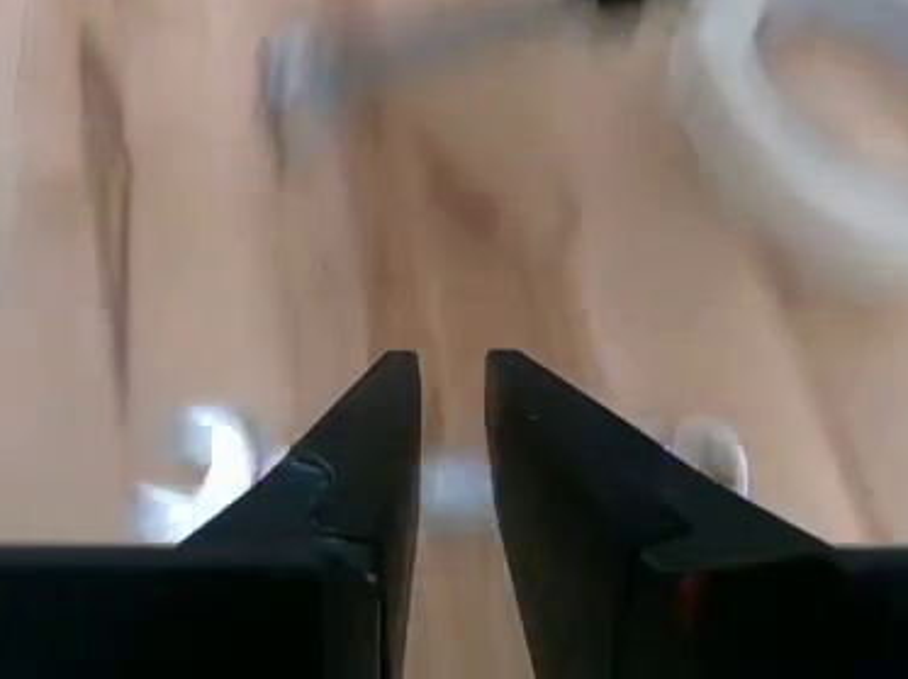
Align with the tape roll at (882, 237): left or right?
right
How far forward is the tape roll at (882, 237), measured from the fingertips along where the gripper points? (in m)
approximately 0.080 m
